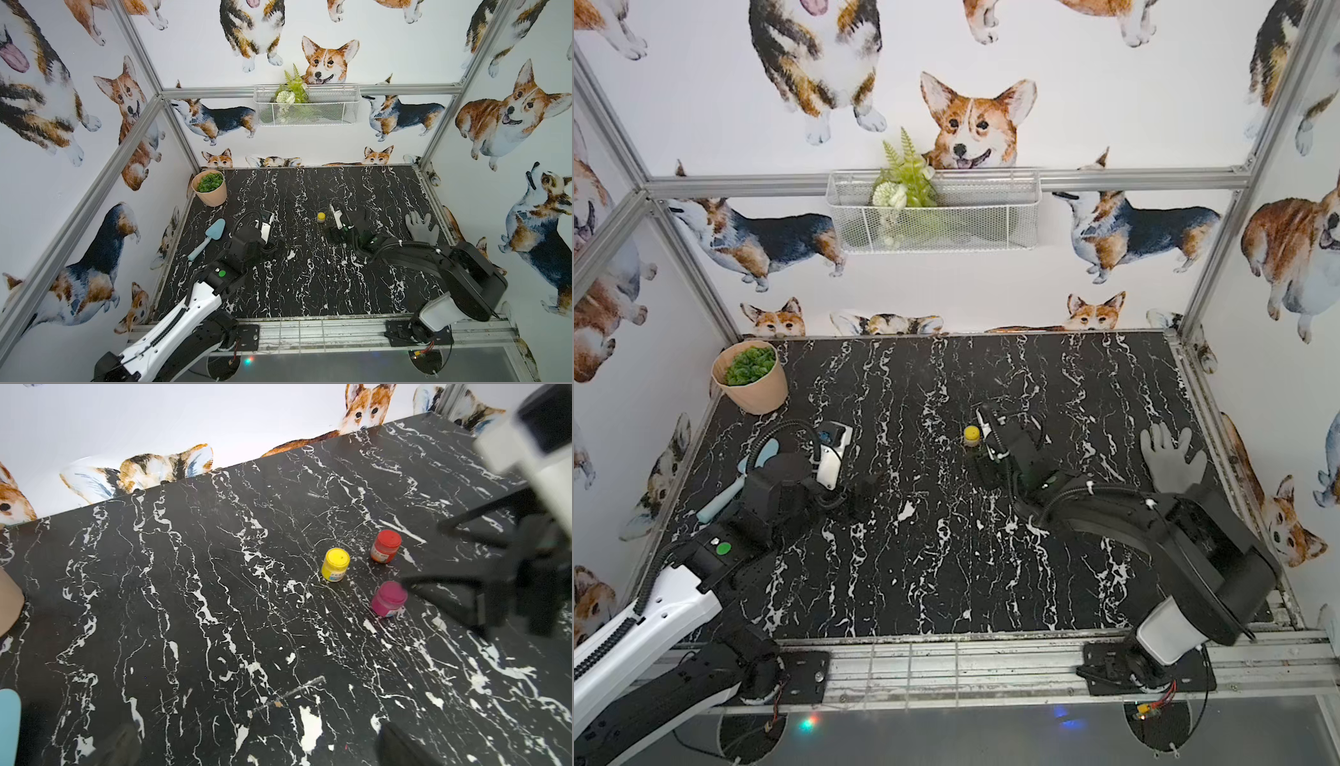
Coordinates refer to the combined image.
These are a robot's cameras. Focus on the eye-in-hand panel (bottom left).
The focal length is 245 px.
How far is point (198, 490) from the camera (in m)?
0.47
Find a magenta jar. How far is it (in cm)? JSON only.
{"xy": [386, 605], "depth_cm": 30.2}
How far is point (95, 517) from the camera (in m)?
0.44
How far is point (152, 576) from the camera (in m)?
0.37
